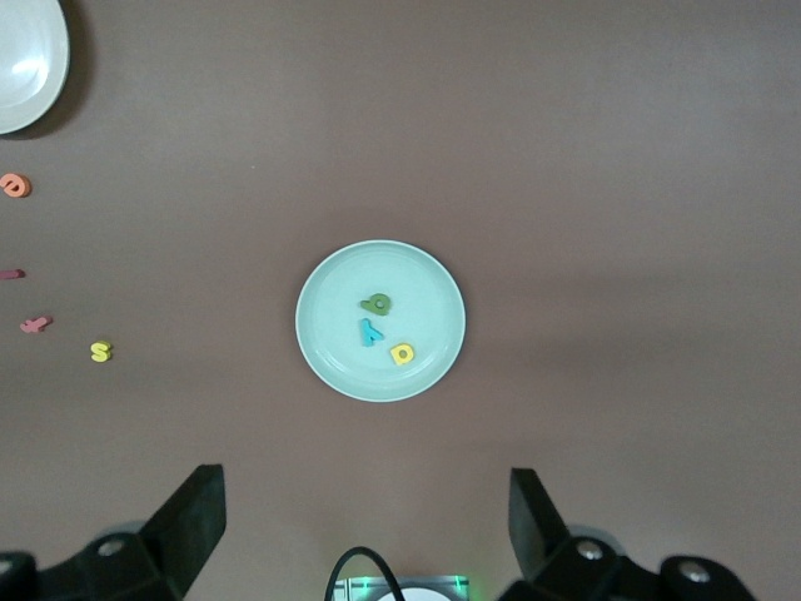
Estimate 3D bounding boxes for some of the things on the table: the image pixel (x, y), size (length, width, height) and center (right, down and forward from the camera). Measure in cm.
1. turquoise plate: [377, 321], [19.5, 19.3, 1.6], [-2.3, 2.7, 58.5] cm

